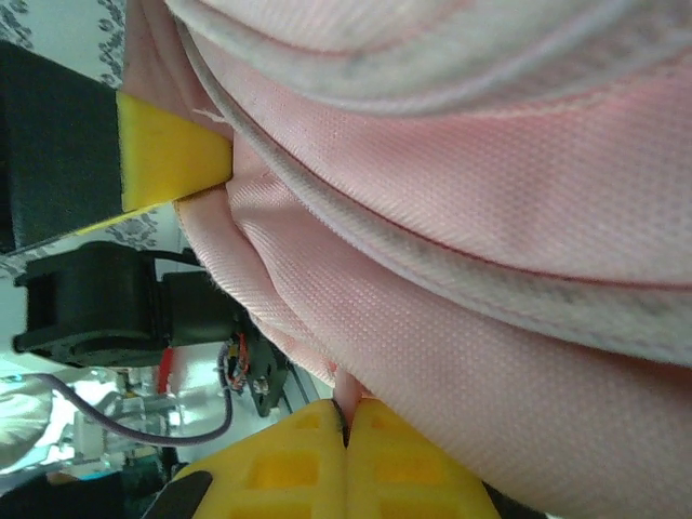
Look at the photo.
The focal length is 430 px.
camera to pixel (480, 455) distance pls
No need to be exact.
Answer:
The camera is 6 cm from pixel (480, 455).
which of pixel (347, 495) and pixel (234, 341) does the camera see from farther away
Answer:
Pixel (234, 341), by depth.
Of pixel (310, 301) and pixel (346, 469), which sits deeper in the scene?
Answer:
It would be pixel (310, 301).
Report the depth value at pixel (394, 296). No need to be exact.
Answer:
The camera is 7 cm from pixel (394, 296).
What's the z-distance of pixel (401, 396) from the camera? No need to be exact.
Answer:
The depth is 7 cm.
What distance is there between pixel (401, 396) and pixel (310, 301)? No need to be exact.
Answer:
Just about 3 cm.
